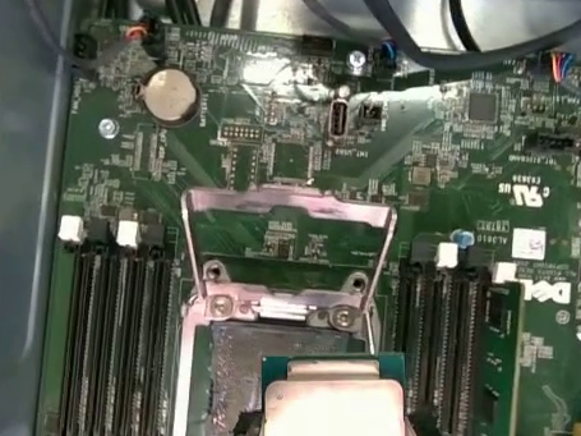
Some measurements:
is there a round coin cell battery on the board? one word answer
Yes

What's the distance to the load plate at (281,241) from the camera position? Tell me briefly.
Somewhere near 19.9 cm.

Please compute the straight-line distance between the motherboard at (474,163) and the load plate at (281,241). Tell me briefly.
Best guess: 8.3 cm.

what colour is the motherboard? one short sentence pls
The motherboard is green.

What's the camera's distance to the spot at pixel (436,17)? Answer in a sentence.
The spot at pixel (436,17) sits about 21.6 cm away.

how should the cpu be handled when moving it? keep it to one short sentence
Hold it by its edges and avoid touching the contacts underneath.

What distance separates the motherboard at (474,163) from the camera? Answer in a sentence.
I'd say 19.9 cm.

